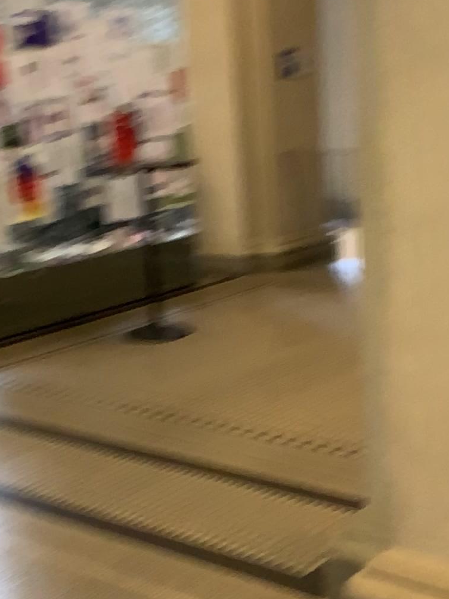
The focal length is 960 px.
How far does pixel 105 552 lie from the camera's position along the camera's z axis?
3284mm

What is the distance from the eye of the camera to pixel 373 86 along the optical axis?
227 cm

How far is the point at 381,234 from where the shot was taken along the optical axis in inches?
92.1

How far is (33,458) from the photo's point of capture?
4.24 m

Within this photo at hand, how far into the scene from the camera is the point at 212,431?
4.44 m

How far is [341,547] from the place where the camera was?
3.01m

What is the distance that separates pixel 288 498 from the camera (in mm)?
3593

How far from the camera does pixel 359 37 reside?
7.51 feet

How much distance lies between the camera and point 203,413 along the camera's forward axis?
4705 millimetres

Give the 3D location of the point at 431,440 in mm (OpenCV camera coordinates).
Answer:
(515, 350, 2348)

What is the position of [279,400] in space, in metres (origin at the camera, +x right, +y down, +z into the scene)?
(0.28, 0.51, 4.83)
